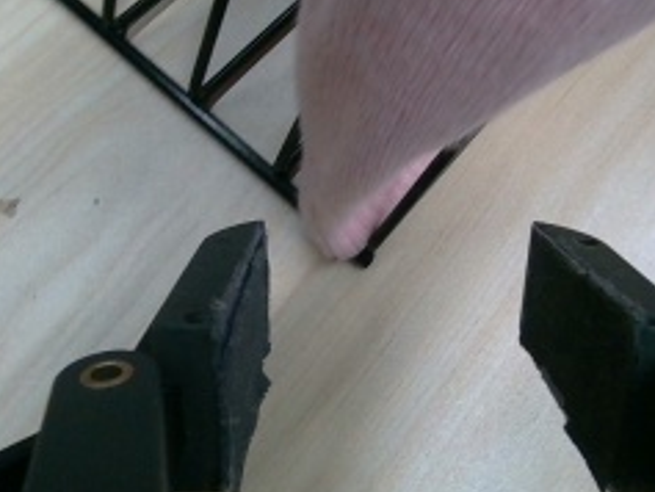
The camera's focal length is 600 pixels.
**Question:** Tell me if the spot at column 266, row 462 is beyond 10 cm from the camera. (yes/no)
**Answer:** Yes.

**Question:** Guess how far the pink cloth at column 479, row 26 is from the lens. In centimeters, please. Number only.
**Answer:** 7.4

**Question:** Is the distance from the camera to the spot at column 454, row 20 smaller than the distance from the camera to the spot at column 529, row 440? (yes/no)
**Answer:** Yes.

